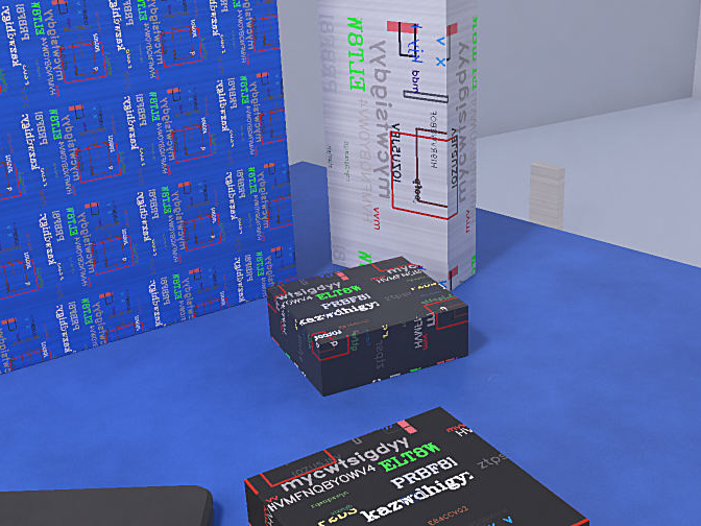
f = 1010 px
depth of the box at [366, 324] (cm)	51.5
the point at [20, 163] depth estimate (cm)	51.6
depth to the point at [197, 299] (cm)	59.7
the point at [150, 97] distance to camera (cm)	54.1
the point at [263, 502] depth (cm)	36.3
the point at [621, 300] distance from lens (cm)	59.7
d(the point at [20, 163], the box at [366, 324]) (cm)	19.4
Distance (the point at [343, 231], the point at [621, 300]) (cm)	17.7
